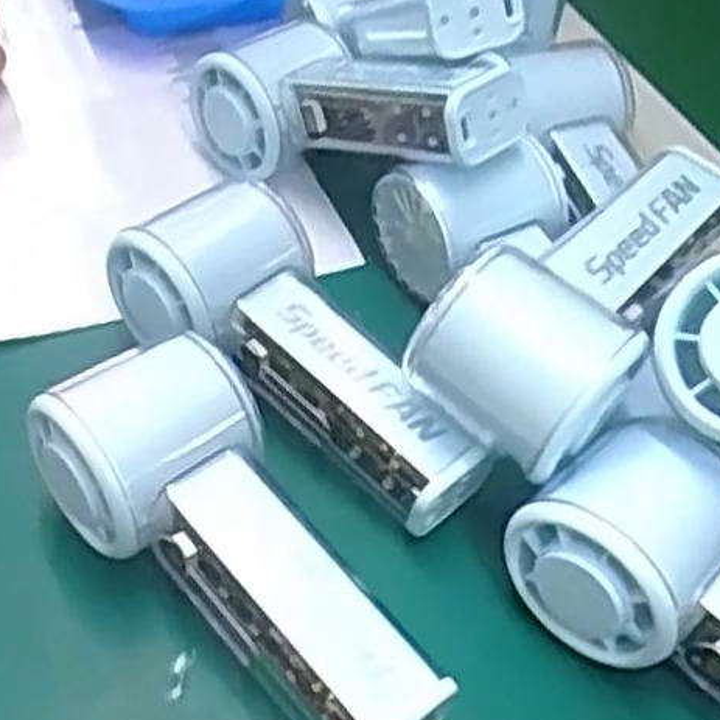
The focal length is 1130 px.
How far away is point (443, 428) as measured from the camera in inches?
14.95

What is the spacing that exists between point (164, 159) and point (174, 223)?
133 millimetres

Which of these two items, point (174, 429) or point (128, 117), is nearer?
point (174, 429)

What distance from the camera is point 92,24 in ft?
1.850

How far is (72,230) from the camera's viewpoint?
52.4cm

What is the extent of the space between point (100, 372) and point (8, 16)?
0.297 metres

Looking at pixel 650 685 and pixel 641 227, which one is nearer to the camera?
pixel 650 685

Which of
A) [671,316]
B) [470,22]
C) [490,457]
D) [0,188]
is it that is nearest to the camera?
[671,316]

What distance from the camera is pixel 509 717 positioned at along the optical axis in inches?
13.65

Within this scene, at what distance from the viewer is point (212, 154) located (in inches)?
19.95

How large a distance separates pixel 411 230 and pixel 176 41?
0.682 feet

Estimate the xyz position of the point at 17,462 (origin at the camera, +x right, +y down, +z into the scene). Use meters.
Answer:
(-0.123, 0.037, 0.402)

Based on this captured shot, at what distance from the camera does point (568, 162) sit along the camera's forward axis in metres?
0.469

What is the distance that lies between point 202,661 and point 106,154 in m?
0.269

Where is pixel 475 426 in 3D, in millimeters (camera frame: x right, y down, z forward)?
(38, 22, 375)

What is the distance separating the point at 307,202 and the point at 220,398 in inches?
6.58

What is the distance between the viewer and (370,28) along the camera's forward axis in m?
0.494

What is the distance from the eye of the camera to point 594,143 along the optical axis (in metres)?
0.475

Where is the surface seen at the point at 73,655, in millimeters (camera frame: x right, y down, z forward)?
(-92, 95, 360)

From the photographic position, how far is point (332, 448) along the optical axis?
0.389 meters

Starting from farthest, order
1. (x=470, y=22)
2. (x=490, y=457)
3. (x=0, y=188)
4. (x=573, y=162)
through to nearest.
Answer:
(x=0, y=188)
(x=573, y=162)
(x=470, y=22)
(x=490, y=457)

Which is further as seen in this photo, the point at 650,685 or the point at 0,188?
the point at 0,188

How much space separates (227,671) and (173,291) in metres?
0.132
